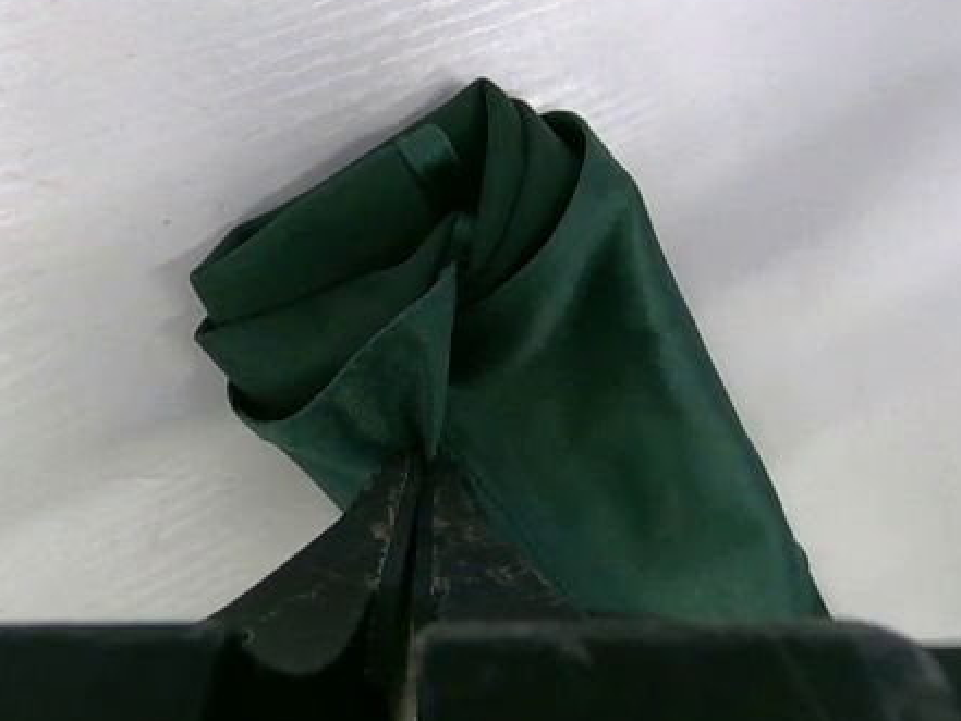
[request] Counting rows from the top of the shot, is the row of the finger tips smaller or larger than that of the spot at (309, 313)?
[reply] larger
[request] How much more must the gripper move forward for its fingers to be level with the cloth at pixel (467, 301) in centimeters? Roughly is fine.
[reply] approximately 3 centimetres
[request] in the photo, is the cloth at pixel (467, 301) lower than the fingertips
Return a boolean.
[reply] false
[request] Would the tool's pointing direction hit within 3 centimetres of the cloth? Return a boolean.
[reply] true
